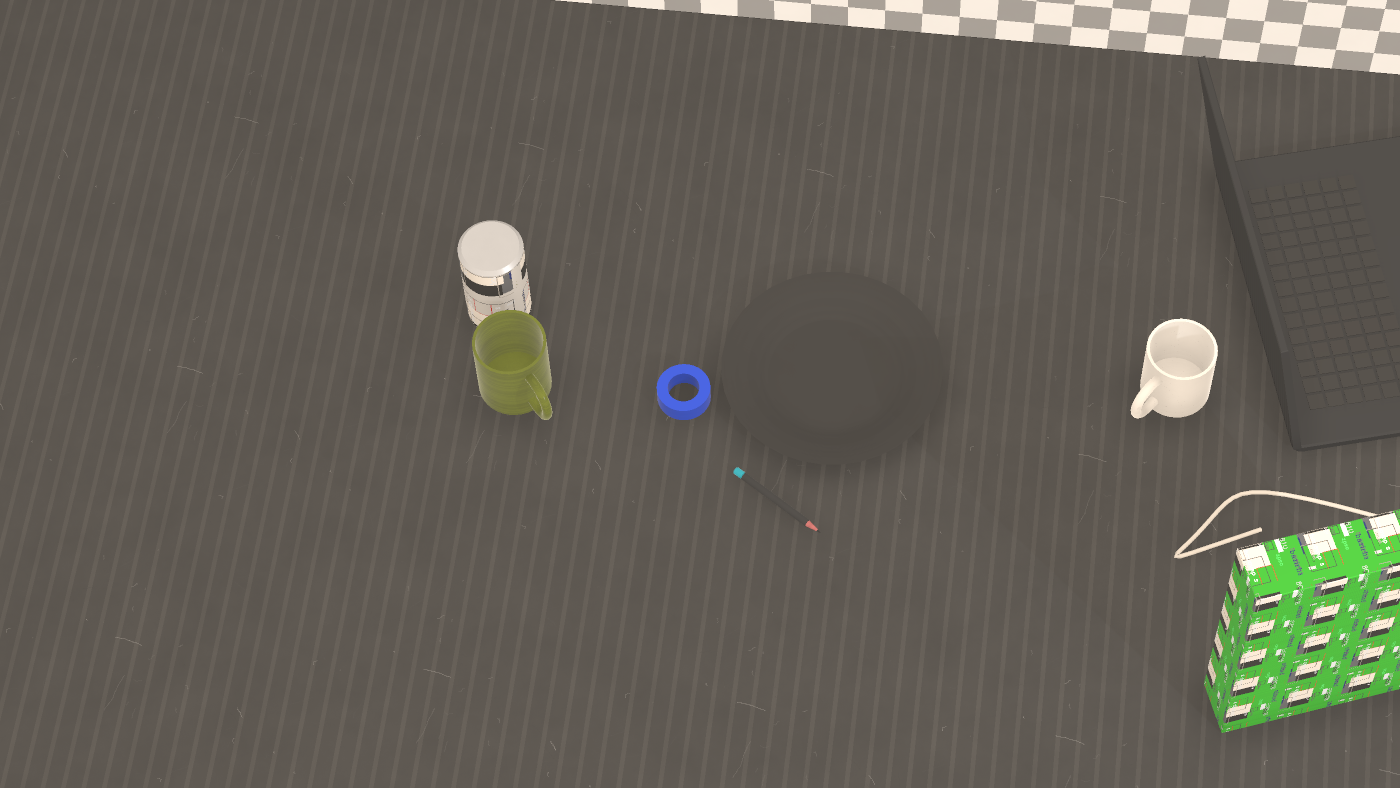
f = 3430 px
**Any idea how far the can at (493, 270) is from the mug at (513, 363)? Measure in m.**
0.12

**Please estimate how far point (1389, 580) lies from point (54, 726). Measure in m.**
1.27

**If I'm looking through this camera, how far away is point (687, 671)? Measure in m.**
3.32

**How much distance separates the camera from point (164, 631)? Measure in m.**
3.36

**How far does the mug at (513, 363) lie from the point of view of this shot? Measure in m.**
3.49

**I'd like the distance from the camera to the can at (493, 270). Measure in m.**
3.40

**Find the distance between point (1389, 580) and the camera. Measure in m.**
3.05

